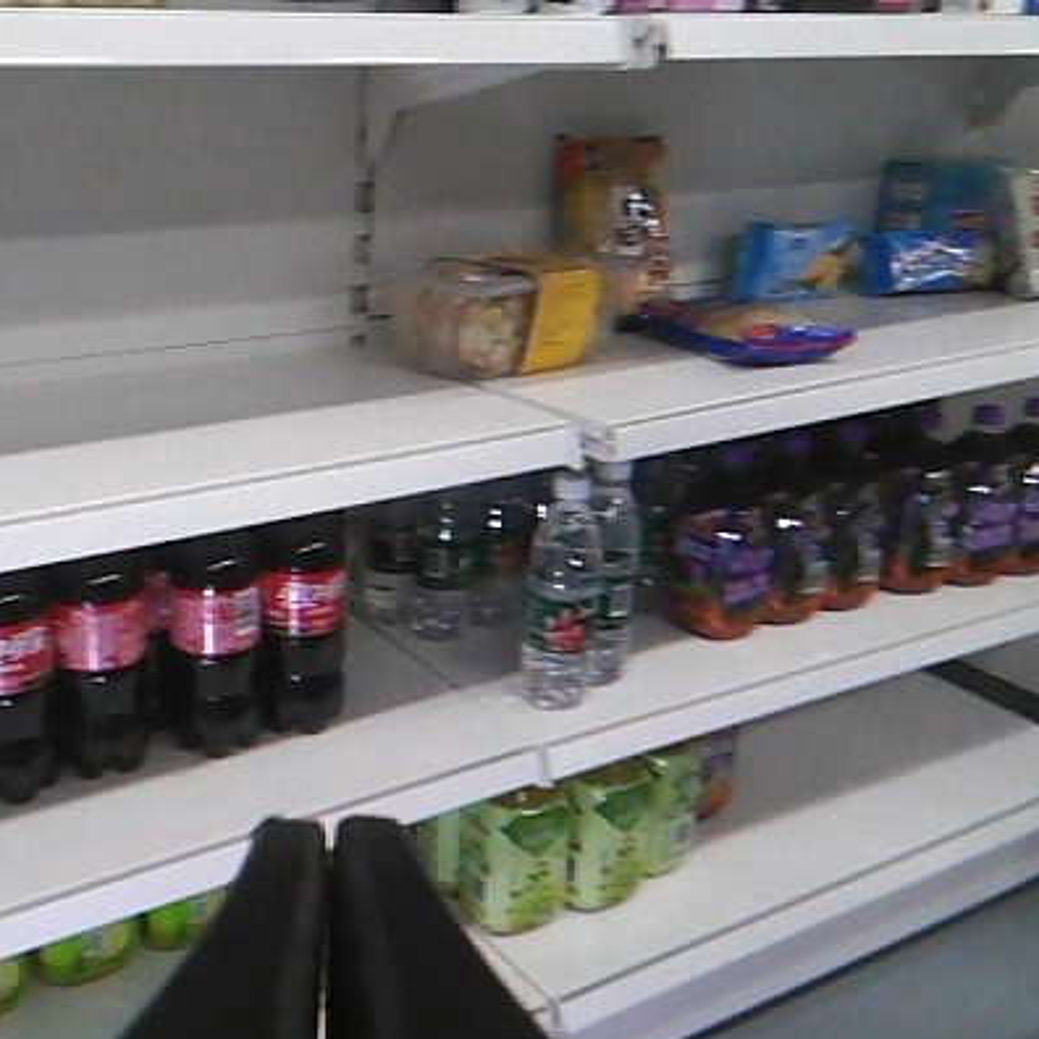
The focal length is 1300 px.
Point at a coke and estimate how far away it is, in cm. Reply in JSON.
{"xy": [300, 657], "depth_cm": 112.1}
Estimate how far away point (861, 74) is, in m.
1.538
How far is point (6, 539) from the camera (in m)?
0.822
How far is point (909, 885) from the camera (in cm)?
146.5
